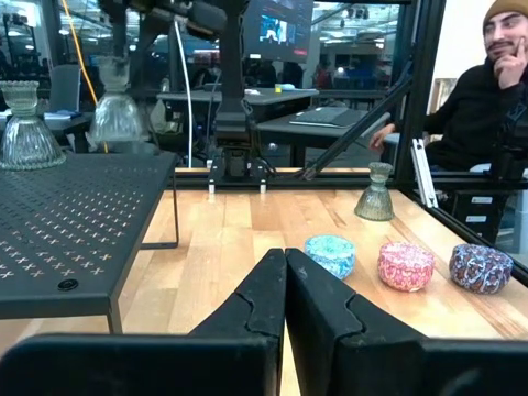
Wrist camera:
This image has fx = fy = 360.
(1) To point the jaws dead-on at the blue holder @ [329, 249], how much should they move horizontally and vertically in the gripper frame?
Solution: It's 8.8 centimetres to the right and 14.8 centimetres down.
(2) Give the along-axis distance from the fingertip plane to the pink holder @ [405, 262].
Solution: Around 26.8 centimetres to go.
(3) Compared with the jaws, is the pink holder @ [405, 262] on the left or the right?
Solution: My answer: right.
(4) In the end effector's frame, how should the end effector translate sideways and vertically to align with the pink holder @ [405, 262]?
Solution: The alignment correction needed for the pink holder @ [405, 262] in the gripper frame is 17.1 centimetres to the right and 15.2 centimetres down.
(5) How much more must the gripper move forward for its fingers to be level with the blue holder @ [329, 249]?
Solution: Approx. 29.4 centimetres.
